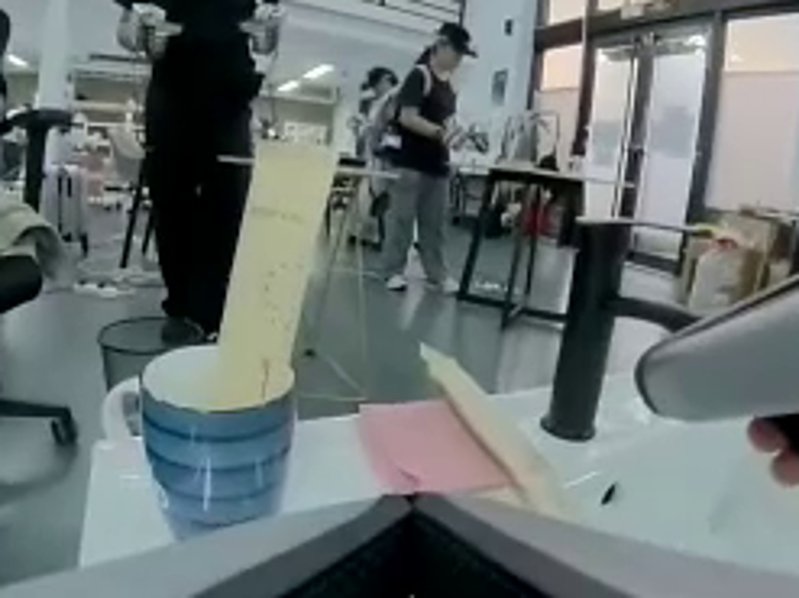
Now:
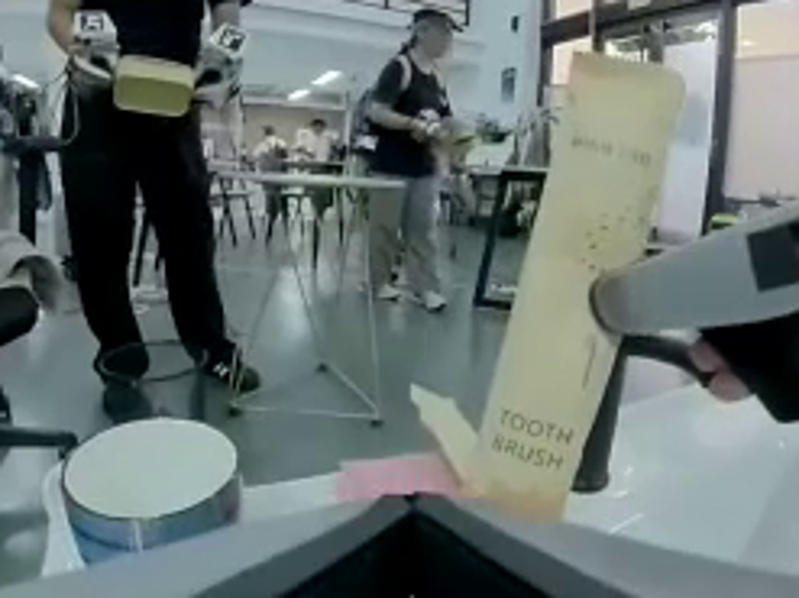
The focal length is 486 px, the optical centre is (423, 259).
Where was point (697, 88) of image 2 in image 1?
[683, 100]
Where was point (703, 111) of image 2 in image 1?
[689, 122]
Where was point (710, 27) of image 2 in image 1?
[699, 40]
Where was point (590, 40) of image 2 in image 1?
[581, 47]
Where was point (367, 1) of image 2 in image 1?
out of view
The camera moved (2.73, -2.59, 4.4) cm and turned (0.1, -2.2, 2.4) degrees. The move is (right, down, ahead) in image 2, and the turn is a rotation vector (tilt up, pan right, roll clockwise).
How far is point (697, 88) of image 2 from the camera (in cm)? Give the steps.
Match in image 1: (683, 100)
Lens distortion: too large to triangulate
Estimated depth: about 412.0 cm
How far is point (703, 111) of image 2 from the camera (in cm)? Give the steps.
Match in image 1: (689, 122)
Lens distortion: too large to triangulate
Estimated depth: about 408.1 cm
